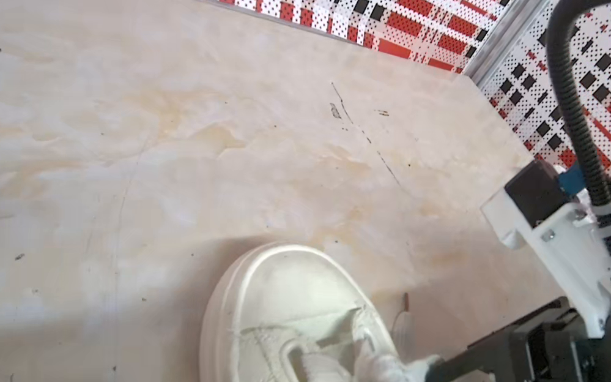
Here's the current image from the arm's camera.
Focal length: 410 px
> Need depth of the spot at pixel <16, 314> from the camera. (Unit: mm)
216 mm.
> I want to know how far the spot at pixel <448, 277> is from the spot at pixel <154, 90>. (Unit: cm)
28.1 cm.
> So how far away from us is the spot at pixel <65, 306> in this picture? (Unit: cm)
22.6 cm.
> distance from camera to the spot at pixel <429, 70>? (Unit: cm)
64.1 cm.
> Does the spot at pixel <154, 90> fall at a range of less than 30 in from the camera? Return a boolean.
True
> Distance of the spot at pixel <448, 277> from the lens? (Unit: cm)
34.8 cm.
